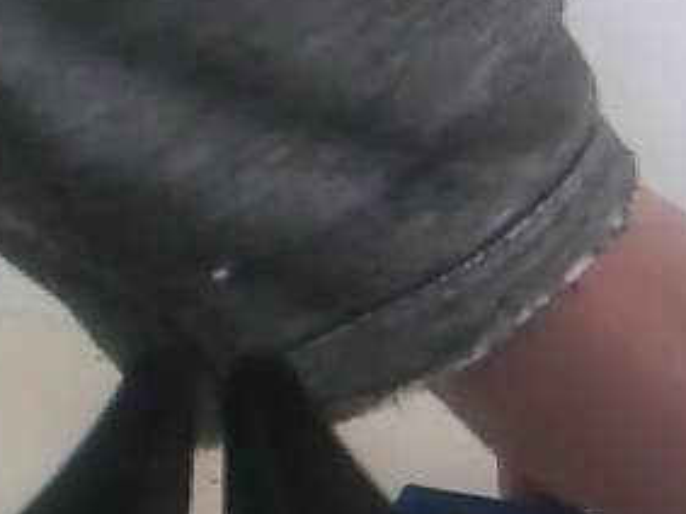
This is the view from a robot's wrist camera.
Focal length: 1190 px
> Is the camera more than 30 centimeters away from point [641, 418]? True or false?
false
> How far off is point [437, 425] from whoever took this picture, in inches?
about 28.2 inches
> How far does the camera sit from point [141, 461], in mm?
about 92 millimeters
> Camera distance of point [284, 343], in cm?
about 16.4 centimeters
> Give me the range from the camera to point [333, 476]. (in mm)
about 92 millimeters
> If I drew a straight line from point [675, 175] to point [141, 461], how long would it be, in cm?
about 64.2 centimeters
